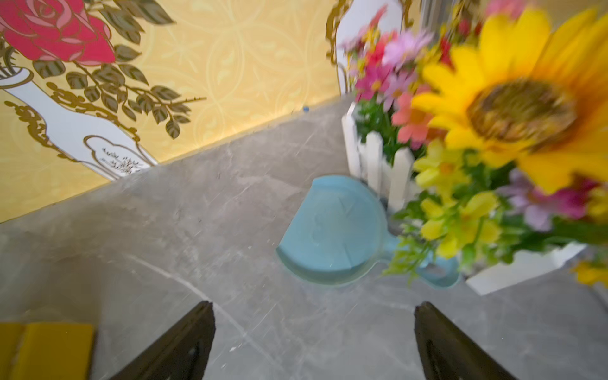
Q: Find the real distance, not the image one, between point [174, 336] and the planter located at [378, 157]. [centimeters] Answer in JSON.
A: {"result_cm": 21.9}
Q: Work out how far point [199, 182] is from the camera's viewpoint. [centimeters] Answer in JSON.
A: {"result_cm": 40.6}
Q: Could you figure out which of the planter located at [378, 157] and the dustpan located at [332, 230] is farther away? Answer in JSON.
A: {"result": "dustpan"}
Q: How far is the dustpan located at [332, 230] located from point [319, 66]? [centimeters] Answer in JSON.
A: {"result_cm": 29.5}
